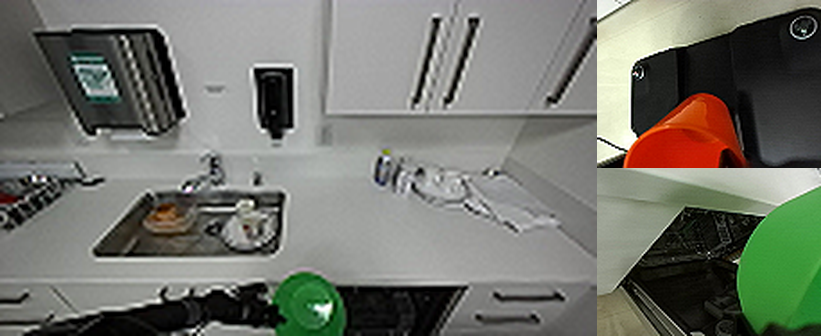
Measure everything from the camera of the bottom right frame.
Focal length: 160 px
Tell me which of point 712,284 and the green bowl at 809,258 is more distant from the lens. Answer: point 712,284
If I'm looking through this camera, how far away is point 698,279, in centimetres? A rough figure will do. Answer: 76 cm
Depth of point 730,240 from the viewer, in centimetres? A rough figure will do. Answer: 90 cm
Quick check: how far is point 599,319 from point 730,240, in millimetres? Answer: 742 mm
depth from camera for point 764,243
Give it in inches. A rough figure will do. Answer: 4 in
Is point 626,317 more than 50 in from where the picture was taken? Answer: nope
